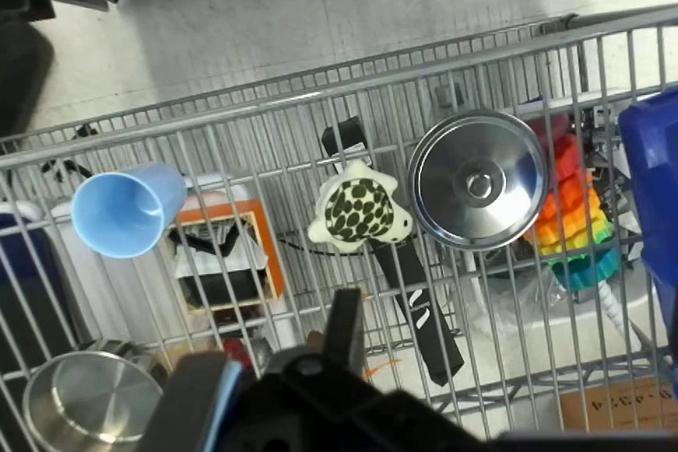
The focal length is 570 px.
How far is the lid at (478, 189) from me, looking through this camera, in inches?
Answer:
14.8 in
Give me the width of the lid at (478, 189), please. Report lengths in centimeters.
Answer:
9.2 cm
